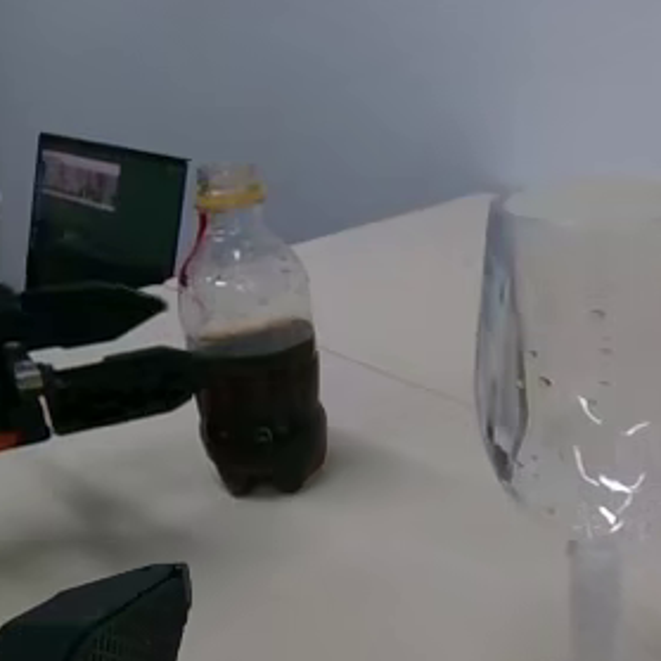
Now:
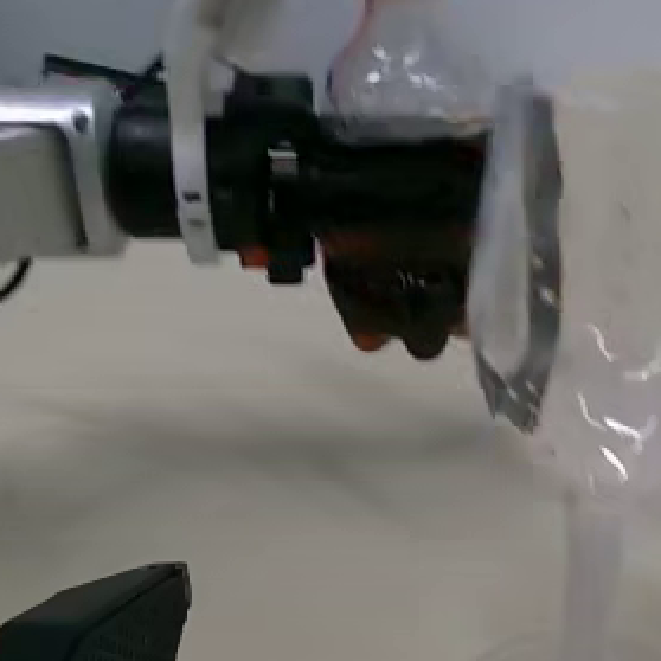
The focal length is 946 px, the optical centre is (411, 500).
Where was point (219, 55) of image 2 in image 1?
moved
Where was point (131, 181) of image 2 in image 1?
moved
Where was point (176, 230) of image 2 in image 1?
moved
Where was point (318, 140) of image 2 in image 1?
moved
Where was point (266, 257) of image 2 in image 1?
moved
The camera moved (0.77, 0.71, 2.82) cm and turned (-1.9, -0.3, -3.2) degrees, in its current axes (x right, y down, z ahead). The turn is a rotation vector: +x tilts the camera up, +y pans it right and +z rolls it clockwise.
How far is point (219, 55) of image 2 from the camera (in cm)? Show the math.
Same point in image 1: it moved, so can't triangulate
Depth ≈ 32.6 cm
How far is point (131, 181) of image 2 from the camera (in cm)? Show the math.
Same point in image 1: it moved, so can't triangulate
Depth ≈ 34.8 cm
